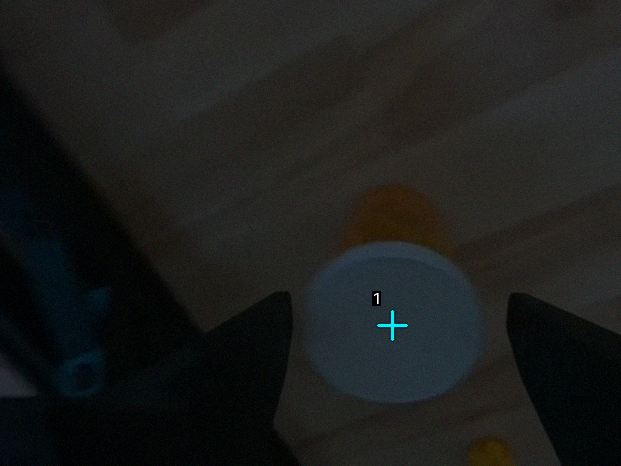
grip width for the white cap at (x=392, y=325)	4.5 cm.
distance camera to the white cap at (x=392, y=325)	10.6 cm.
